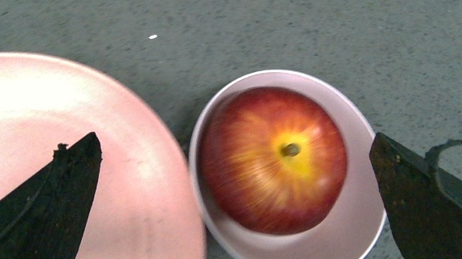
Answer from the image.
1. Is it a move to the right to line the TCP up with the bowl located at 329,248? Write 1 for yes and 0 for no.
1
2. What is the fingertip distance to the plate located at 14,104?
6.4 inches.
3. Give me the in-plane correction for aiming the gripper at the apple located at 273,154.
1.0 inches right, 1.6 inches down.
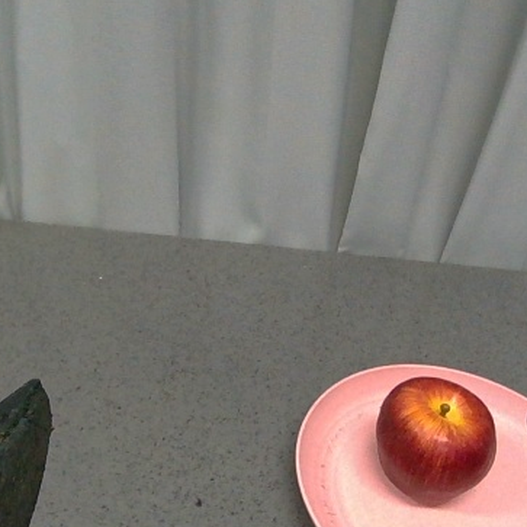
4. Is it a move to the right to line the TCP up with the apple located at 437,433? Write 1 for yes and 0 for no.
1
